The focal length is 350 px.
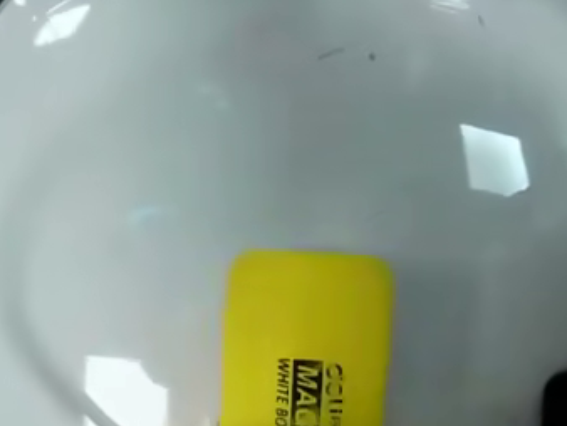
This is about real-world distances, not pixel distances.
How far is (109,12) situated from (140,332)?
22.2 cm

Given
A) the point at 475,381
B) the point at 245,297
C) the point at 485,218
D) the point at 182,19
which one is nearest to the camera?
the point at 245,297

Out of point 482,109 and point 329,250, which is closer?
point 329,250

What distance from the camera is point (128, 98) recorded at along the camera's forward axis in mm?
167

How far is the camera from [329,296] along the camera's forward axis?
0.286 ft

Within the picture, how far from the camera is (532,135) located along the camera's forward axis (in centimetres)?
16.0

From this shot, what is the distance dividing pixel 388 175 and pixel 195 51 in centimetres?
12.3

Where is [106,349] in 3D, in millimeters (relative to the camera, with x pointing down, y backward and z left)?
(51, -120, 71)

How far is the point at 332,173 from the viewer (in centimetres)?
14.7

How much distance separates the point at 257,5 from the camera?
19.5cm

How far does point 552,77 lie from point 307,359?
0.249m

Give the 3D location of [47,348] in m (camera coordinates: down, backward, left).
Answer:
(0.052, -0.120, 0.103)

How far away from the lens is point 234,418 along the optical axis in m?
0.079

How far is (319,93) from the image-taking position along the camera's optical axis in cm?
16.4

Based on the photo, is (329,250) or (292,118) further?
(292,118)

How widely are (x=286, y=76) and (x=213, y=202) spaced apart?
7.5 centimetres

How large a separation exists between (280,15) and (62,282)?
18.2cm

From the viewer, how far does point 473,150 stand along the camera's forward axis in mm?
153

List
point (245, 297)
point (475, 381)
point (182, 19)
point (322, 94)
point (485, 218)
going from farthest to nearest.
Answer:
point (182, 19) > point (322, 94) > point (485, 218) > point (475, 381) > point (245, 297)

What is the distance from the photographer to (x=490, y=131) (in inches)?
6.23

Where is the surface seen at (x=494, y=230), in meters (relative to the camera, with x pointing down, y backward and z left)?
(0.004, -0.137, -0.093)

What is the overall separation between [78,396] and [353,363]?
0.113 m
